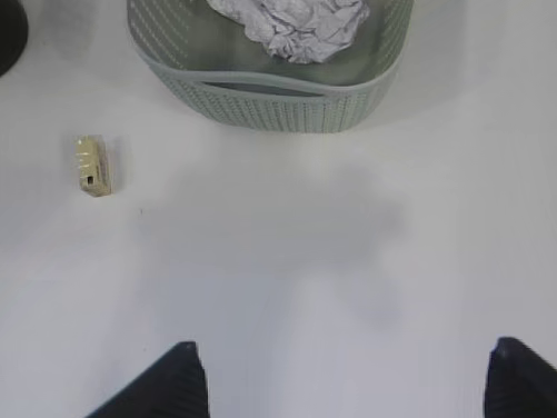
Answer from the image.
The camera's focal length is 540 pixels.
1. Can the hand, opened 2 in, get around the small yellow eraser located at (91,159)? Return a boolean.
True
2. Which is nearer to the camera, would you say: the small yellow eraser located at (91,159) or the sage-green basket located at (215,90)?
Out of the small yellow eraser located at (91,159) and the sage-green basket located at (215,90), closest to the camera is the sage-green basket.
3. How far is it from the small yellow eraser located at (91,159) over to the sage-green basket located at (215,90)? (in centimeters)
As the crow flies, the small yellow eraser located at (91,159) to the sage-green basket located at (215,90) is 10.5 cm.
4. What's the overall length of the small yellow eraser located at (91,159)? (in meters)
The longest side of the small yellow eraser located at (91,159) is approximately 0.037 m.
